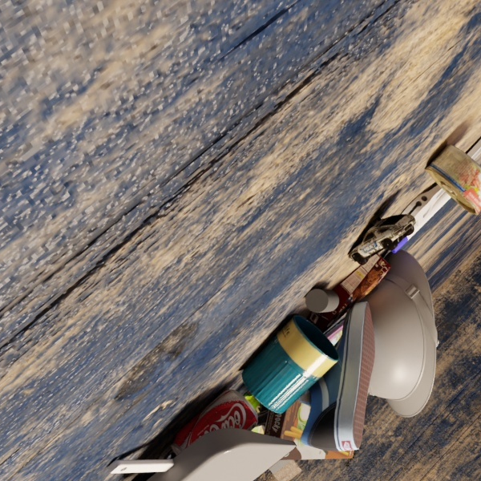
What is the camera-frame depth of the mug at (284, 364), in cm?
97.9
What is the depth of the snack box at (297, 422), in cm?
109.3
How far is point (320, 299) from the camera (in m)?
0.96
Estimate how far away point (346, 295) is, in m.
1.07
